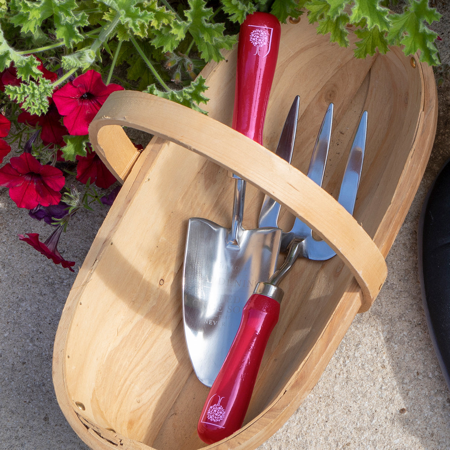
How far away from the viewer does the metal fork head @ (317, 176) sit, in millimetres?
529 mm

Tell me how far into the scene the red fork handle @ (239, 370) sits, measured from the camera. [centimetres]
45.4 cm

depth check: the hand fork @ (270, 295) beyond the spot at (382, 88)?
nope

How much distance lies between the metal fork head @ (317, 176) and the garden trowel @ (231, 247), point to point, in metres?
0.096 m

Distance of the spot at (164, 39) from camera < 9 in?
nope

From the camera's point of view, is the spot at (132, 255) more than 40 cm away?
yep

